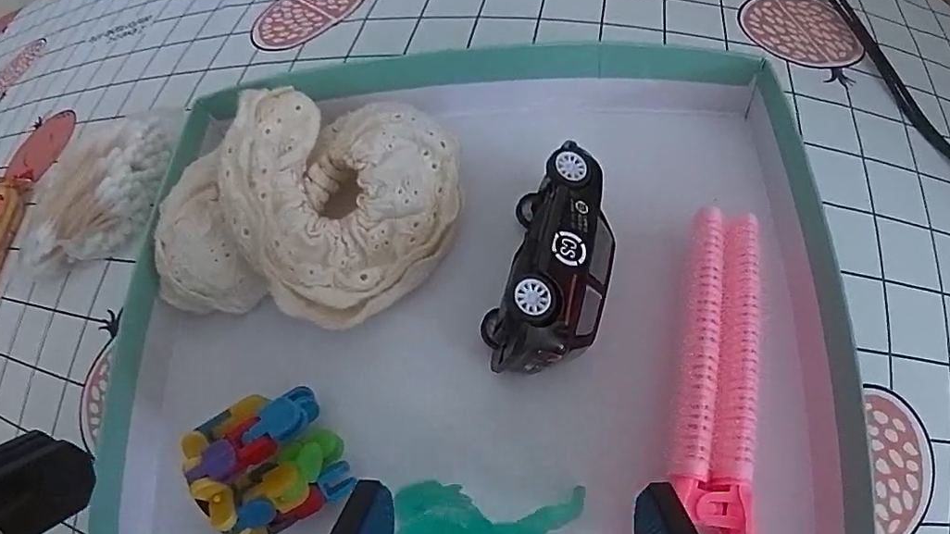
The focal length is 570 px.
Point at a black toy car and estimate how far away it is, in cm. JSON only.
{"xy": [546, 319], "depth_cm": 14.5}
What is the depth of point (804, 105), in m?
0.20
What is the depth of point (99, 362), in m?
0.19
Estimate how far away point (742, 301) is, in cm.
15.0
